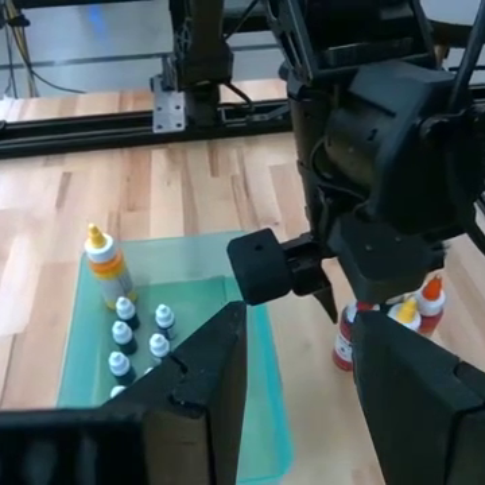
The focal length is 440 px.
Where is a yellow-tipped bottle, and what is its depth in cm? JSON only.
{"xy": [107, 263], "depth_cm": 43.2}
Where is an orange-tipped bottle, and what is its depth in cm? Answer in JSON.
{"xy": [430, 305], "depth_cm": 38.4}
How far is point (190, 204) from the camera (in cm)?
60.9
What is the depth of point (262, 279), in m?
0.31
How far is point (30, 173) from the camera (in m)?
0.65
